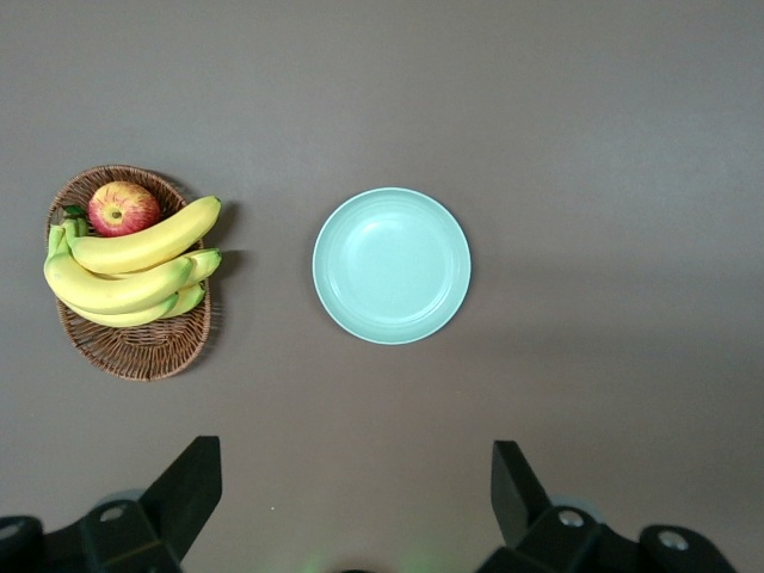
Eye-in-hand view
Of the red-yellow apple and the pale mint plate at x=390, y=256, the narrower object in reality is the red-yellow apple.
the on-screen vertical direction for getting the red-yellow apple to the brown wicker basket at x=147, y=352 is down
Toward the pale mint plate at x=390, y=256, the red-yellow apple at x=121, y=209 needs a camera-frame move of 12.4 inches to the right, 1.9 inches down and 2.7 inches forward.
Compared with the pale mint plate at x=390, y=256, the brown wicker basket at x=147, y=352 sits to the left in the photo.
